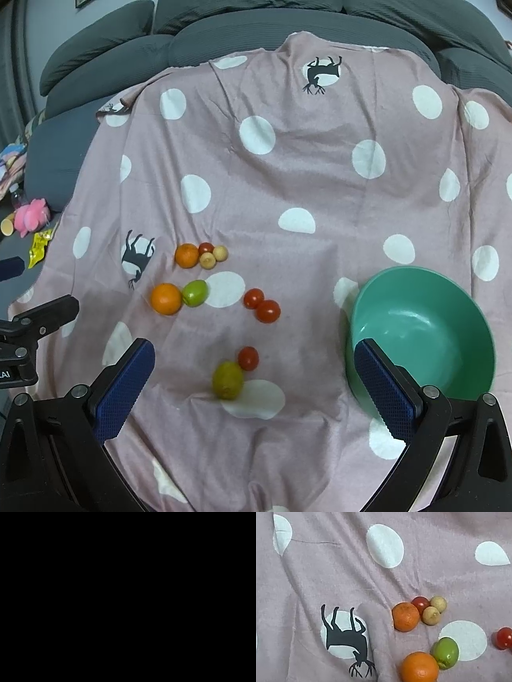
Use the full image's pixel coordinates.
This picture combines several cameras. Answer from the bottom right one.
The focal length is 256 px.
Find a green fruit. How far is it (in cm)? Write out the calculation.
Position in the image: (446, 653)
Opposite edges: (438, 639), (453, 665)
Apparent size = sqrt((453 - 438)^2 + (665 - 639)^2) = 30 px
Actual size ≈ 3.7 cm
Depth = focal length * actual size / apparent size = 256 * 3.7 / 30 = 31.6 cm
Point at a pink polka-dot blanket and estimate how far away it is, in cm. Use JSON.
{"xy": [449, 538], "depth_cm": 42.6}
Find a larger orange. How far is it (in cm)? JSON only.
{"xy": [419, 671], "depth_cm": 28.9}
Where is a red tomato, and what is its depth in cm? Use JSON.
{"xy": [420, 602], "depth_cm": 37.6}
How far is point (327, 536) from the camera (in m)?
0.350
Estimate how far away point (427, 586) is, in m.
0.395
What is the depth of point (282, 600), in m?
0.348
